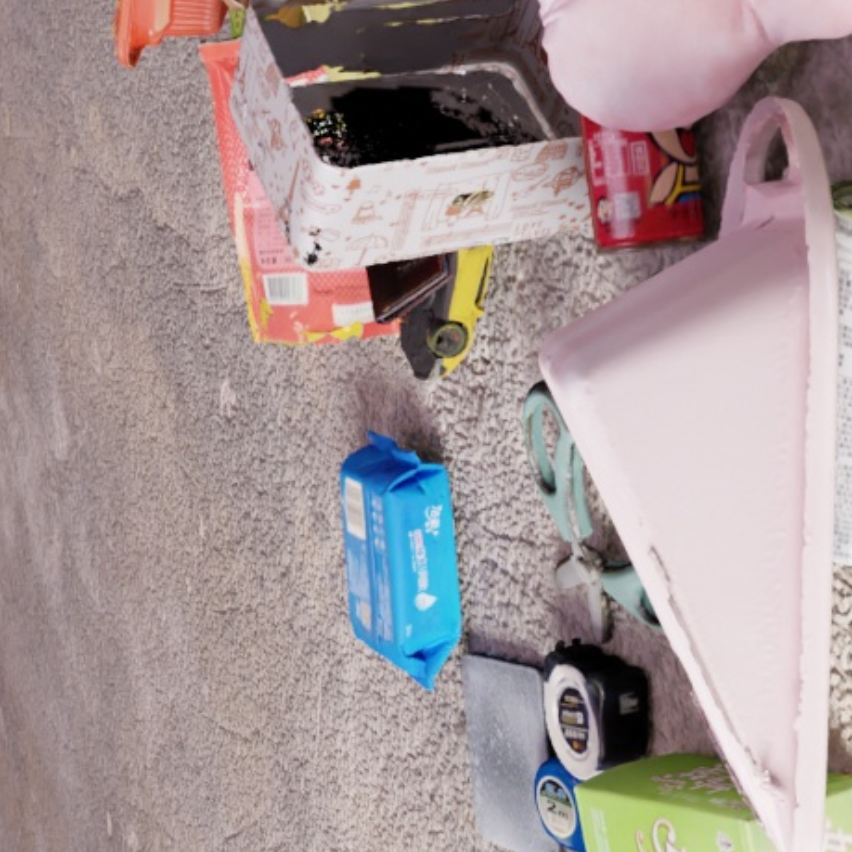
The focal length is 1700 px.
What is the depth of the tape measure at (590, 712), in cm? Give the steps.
Opposite edges: (581, 642), (581, 782)
Physical size: about 7.6 cm
Apparent size = 782 - 642 = 140 px
Depth = focal length * physical size / apparent size = 1700 * 7.6 / 140 = 92.3 cm
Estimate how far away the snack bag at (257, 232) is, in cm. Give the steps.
Opposite edges: (198, 47), (363, 340)
Physical size: about 22.0 cm
Apparent size = sqrt((363 - 198)^2 + (340 - 47)^2) = 336 px
Depth = focal length * physical size / apparent size = 1700 * 22.0 / 336 = 111.3 cm
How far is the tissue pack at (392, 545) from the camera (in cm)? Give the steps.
Opposite edges: (392, 439), (410, 675)
Physical size: about 15.5 cm
Apparent size = sqrt((410 - 392)^2 + (675 - 439)^2) = 237 px
Depth = focal length * physical size / apparent size = 1700 * 15.5 / 237 = 111.2 cm
